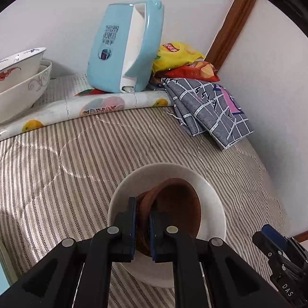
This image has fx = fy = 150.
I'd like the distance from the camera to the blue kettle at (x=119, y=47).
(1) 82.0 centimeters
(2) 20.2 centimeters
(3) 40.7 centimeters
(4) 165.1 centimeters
(2) 20.2 centimeters
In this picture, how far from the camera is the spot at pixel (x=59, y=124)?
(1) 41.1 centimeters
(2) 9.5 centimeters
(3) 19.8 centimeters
(3) 19.8 centimeters
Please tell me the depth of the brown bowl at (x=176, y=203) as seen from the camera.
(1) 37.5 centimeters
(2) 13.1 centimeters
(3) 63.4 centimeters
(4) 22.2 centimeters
(2) 13.1 centimeters
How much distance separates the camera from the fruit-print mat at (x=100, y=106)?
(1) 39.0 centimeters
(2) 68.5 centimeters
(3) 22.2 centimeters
(3) 22.2 centimeters
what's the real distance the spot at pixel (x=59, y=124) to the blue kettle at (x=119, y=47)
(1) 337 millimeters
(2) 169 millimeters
(2) 169 millimeters
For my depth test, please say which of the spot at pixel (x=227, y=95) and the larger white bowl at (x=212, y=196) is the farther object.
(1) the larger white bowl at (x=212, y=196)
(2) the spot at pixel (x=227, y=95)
(2) the spot at pixel (x=227, y=95)
